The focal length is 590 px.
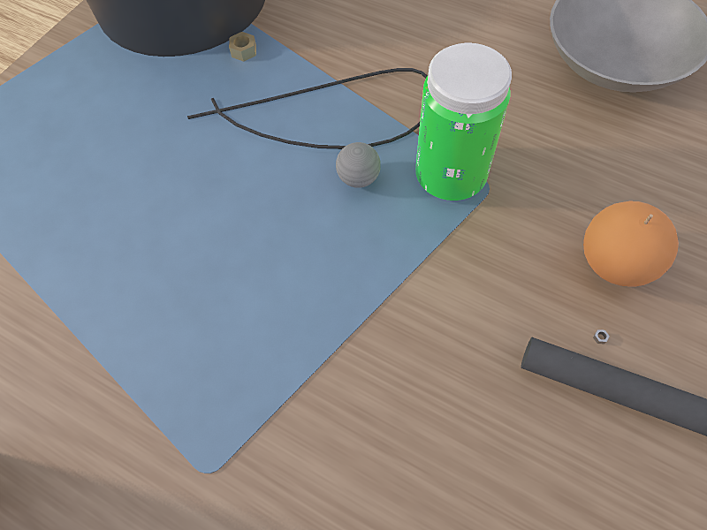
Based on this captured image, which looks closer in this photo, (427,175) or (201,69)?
(427,175)

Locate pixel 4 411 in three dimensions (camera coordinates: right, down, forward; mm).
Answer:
(-267, 112, 448)

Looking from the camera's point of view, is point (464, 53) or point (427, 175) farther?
point (427, 175)

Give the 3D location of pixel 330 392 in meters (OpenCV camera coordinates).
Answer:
(-0.017, 0.097, 0.446)

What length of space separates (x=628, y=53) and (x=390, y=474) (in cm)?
47.9

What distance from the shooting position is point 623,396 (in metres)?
0.42

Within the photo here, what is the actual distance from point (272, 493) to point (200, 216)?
0.24 meters

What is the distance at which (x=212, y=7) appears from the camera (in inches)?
23.02

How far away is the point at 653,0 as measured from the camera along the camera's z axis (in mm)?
597

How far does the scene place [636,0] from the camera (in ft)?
1.98

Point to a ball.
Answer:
(358,164)

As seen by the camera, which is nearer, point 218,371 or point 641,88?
point 218,371

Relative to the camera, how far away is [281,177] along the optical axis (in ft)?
1.77

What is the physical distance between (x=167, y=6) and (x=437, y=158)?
0.31m

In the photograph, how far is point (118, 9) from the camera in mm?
573

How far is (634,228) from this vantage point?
0.43 meters

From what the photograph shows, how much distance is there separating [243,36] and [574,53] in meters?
0.34

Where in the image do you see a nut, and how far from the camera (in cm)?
[239,48], 60.3 cm

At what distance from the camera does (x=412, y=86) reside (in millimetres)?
591

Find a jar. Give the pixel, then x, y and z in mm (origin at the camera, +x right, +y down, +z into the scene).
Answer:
(461, 119), at (79, -106, 427)
